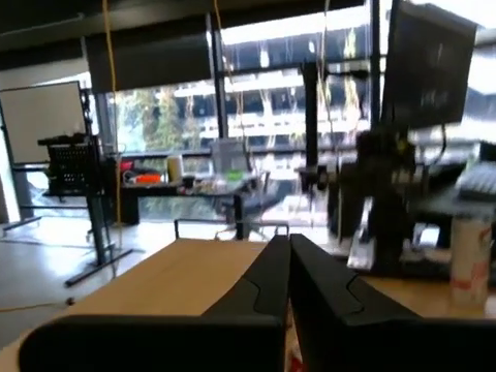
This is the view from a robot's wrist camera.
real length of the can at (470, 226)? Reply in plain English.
Based on the photo, the length of the can at (470, 226) is estimated at 15.4 cm.

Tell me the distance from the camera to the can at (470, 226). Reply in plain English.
The z-distance from the camera to the can at (470, 226) is 55.0 cm.

